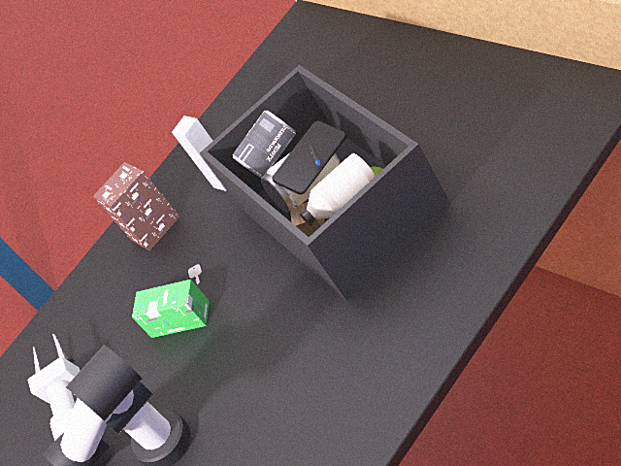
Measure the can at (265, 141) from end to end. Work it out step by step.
True size ≈ 10.7 cm
Edges: (247, 167), (281, 120)
Size in pixels = √((281 − 247)² + (167 − 120)²) = 58 px
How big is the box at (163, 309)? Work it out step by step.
True size ≈ 14.5 cm
Edges: (132, 317), (208, 300)
Size in pixels = √((208 − 132)² + (317 − 300)²) = 78 px
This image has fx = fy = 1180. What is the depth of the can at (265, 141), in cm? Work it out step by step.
Distance = focal length × true size / size in pixels = 1180 × 10.7 / 58 = 217.7 cm
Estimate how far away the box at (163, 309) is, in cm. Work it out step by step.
Distance = focal length × true size / size in pixels = 1180 × 14.5 / 78 = 219.4 cm
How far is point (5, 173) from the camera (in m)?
4.360
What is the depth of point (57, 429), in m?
2.089
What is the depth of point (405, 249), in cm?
212.1
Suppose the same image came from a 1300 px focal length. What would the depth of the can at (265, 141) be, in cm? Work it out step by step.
Distance = focal length × true size / size in pixels = 1300 × 10.7 / 58 = 239.8 cm
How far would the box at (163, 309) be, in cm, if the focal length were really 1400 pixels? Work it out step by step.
Distance = focal length × true size / size in pixels = 1400 × 14.5 / 78 = 260.3 cm
